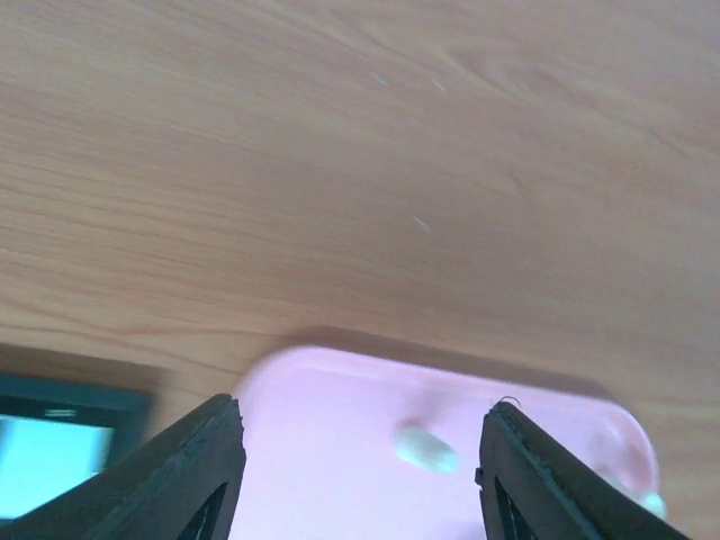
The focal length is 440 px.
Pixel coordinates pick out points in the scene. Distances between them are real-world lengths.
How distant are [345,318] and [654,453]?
0.196m

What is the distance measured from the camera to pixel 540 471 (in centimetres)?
6.4

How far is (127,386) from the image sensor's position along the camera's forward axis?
0.608ft

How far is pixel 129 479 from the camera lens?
6.0cm

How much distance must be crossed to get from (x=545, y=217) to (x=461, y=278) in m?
0.068

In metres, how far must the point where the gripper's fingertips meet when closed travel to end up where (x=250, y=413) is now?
0.113

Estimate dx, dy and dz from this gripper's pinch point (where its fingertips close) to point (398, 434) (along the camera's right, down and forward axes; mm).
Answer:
(17, 45, 115)

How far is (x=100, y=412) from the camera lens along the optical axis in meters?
0.167

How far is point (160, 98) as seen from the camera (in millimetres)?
211

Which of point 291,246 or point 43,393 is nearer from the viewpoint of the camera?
point 43,393

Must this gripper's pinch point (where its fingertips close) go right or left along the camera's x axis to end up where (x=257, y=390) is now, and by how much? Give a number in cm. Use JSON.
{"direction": "left", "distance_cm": 4.7}

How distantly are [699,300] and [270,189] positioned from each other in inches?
10.81

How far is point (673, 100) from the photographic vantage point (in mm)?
306

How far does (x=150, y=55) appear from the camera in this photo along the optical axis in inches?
8.41

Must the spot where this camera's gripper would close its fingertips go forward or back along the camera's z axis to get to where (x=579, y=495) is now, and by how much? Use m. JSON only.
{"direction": "back", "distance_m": 0.038}

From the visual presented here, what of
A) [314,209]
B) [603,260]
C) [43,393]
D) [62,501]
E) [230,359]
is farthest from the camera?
[603,260]

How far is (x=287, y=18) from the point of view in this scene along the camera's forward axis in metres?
0.237

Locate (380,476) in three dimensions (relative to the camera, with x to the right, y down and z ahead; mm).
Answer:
(9, 96, 204)

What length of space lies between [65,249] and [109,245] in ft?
0.056

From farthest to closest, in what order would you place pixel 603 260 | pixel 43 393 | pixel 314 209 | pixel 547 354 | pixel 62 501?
pixel 603 260, pixel 547 354, pixel 314 209, pixel 43 393, pixel 62 501

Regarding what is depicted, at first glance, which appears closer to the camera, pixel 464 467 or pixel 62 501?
pixel 62 501

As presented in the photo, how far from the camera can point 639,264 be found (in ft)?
0.889

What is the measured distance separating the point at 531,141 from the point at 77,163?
243 millimetres

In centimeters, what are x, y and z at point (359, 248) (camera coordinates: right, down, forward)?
(-0.1, -1.1, 22.5)

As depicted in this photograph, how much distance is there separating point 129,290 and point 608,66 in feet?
1.060

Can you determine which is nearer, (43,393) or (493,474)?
(493,474)

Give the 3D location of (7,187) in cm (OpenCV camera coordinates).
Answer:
(-15.1, -3.5, 18.6)
